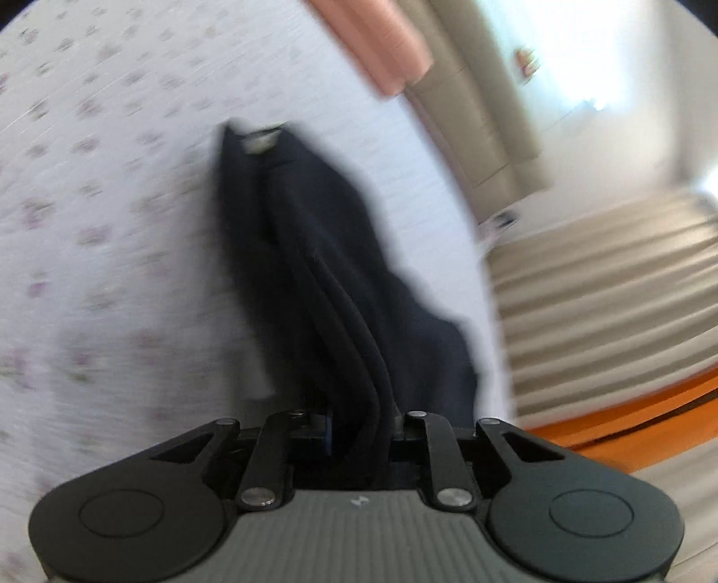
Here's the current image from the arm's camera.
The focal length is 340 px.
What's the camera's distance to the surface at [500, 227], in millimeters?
2255 mm
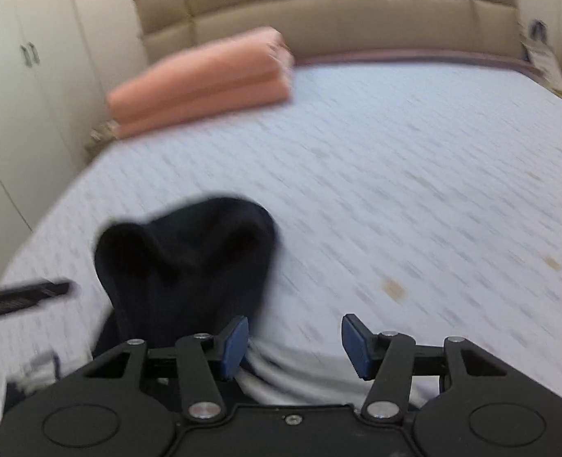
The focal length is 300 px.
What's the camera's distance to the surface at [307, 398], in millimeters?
257 mm
